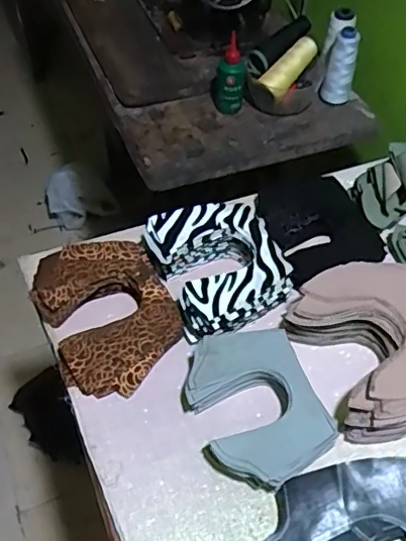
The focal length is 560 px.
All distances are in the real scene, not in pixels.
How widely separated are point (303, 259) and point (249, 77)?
1.073ft

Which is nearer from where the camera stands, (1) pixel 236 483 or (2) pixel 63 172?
(1) pixel 236 483

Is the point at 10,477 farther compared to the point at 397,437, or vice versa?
the point at 10,477

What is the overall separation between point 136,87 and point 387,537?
701 mm

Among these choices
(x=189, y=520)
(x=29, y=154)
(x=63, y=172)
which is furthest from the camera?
(x=29, y=154)

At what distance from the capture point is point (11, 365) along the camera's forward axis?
1.400 m

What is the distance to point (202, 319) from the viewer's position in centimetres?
58.9

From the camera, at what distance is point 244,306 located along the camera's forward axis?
605 millimetres

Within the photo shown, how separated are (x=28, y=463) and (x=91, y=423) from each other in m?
0.773

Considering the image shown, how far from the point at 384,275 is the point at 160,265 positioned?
0.254 m

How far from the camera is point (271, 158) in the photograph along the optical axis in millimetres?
847

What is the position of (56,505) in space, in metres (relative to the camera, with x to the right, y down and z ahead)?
(-0.314, 0.503, 1.194)

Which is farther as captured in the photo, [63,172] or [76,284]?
[63,172]

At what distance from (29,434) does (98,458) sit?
80.0cm

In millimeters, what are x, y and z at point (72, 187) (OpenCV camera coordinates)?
(-362, -230, 1594)

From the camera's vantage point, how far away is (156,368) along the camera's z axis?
0.605m

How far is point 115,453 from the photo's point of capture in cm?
54.7

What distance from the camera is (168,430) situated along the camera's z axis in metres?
0.565

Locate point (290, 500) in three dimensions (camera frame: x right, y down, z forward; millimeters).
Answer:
(79, 208, 499)

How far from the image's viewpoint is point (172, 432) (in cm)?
56.3

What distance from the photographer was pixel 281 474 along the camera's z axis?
498 mm

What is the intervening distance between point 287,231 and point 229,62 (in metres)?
0.282

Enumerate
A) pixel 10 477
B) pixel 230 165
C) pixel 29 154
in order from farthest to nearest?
pixel 29 154, pixel 10 477, pixel 230 165
